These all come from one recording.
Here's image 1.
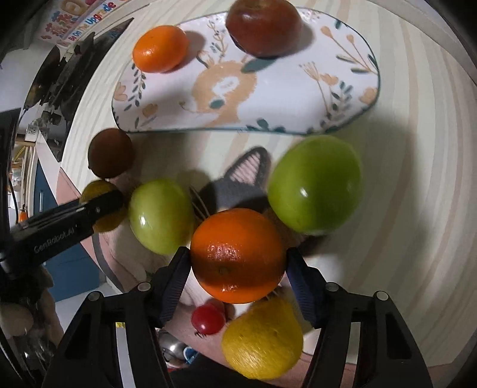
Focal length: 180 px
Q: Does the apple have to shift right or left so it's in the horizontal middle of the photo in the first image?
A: left
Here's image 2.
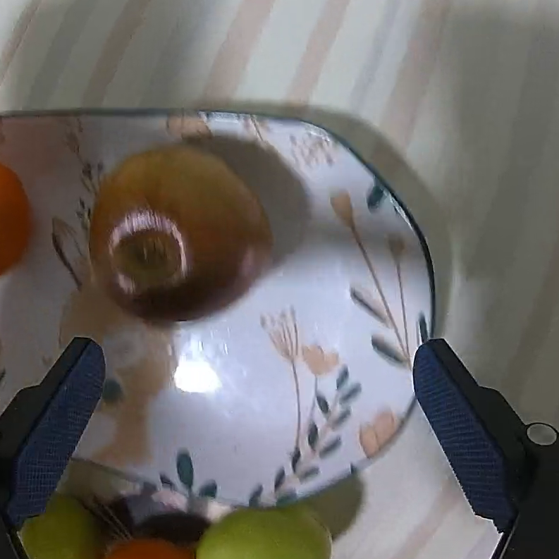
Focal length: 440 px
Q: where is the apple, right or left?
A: left
